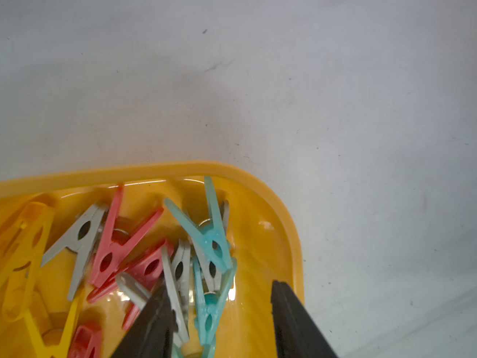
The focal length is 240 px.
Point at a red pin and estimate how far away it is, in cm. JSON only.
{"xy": [84, 350], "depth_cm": 14.4}
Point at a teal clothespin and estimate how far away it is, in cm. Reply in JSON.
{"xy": [210, 303], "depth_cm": 15.6}
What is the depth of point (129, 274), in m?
0.15
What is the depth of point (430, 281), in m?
0.21
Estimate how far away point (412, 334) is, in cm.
21.6
